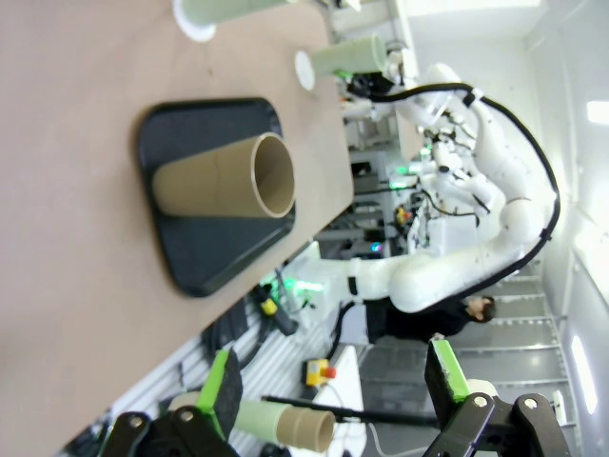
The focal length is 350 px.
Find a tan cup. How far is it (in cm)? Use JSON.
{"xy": [242, 178], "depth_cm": 31.5}
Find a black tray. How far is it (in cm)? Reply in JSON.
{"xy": [207, 249], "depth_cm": 48.0}
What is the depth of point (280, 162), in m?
0.38
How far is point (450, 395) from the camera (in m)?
0.10
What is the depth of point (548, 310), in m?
3.91
